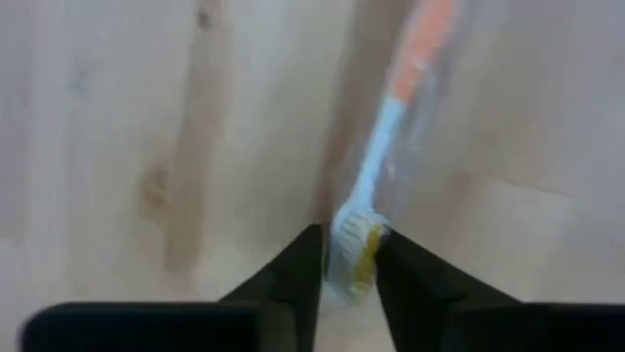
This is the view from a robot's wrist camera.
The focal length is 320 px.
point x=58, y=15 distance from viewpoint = 3.8in
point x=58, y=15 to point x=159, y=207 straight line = 2.7in
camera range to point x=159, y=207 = 4.4in
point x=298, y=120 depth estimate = 4.2in
